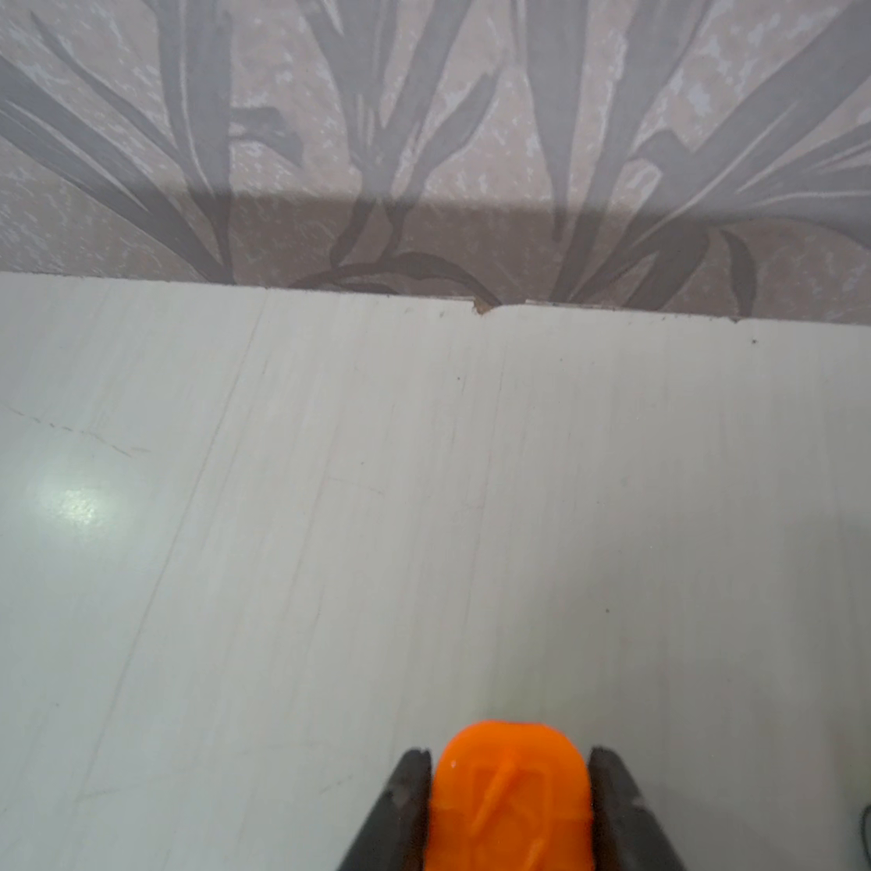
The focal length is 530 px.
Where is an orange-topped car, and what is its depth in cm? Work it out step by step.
Pixel: (506, 828)
Edge pixels: (428, 828), (591, 828)
Apparent span = 591 - 428 = 163 px
Physical span ~ 2.4 cm
Depth = focal length * physical span / apparent span = 530 * 2.4 / 163 = 7.8 cm
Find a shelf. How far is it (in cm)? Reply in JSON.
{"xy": [179, 568], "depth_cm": 13.7}
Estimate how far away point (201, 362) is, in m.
0.164
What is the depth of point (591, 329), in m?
0.159
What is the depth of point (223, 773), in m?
0.117
